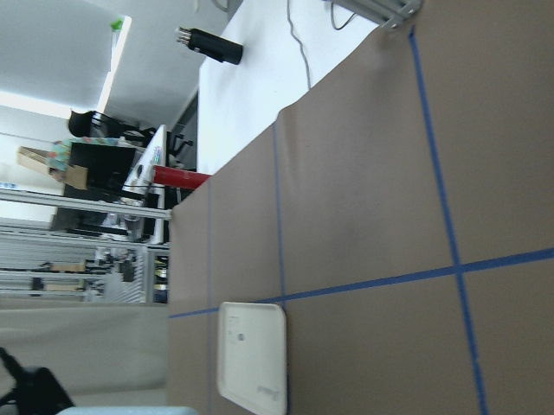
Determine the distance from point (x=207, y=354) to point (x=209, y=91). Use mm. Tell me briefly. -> roughly 1039 mm
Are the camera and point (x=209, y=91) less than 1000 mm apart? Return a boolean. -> False
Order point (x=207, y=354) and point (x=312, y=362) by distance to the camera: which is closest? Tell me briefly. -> That would be point (x=312, y=362).
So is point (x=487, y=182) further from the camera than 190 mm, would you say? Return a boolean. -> True
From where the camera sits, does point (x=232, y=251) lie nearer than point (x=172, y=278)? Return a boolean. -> True
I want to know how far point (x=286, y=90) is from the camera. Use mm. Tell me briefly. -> Roughly 1099 mm.
